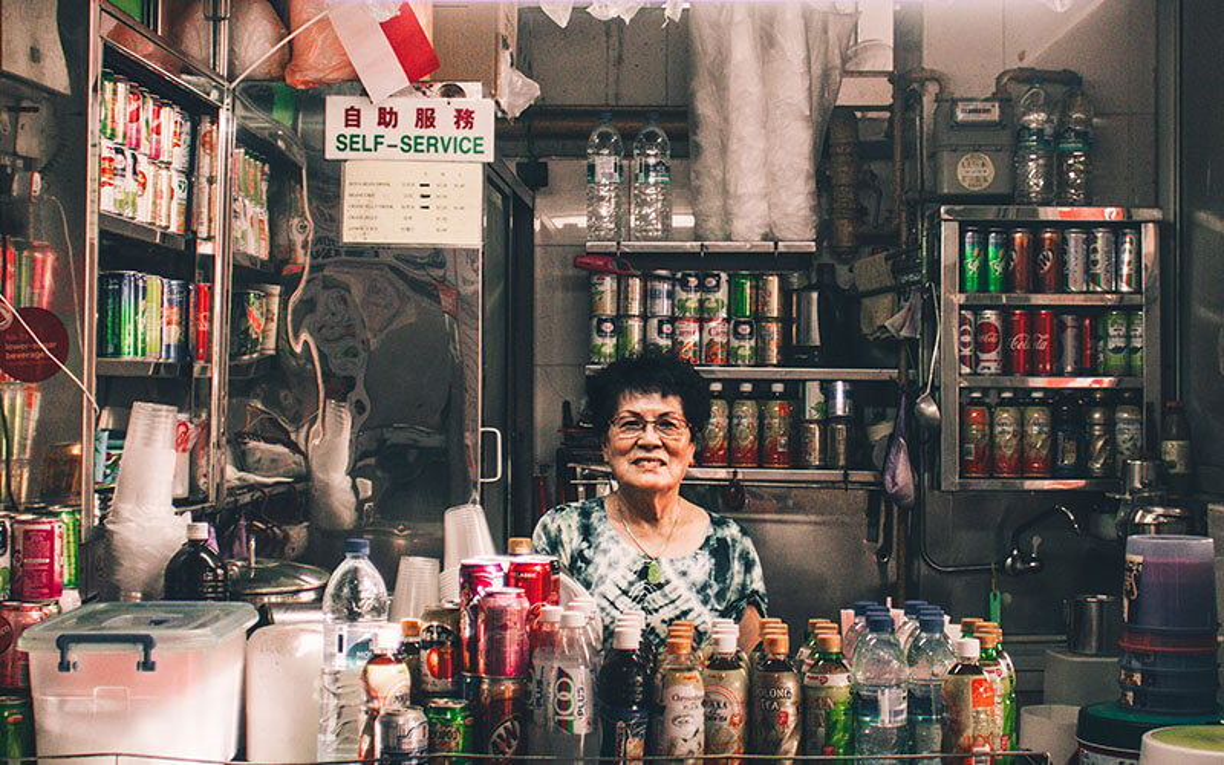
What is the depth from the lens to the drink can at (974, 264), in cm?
413.3
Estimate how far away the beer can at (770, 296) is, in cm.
432.4
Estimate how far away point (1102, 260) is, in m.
4.121
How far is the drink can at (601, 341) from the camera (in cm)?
432.0
